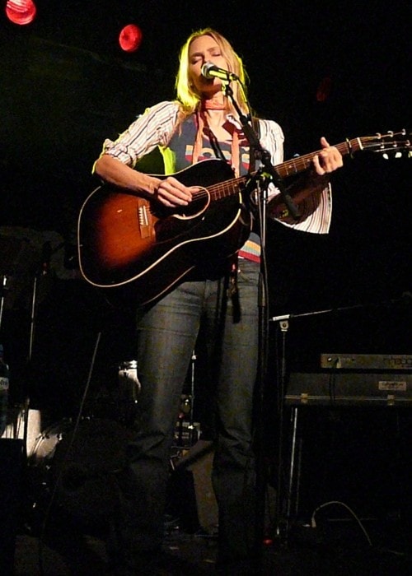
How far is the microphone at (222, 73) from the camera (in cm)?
201.6
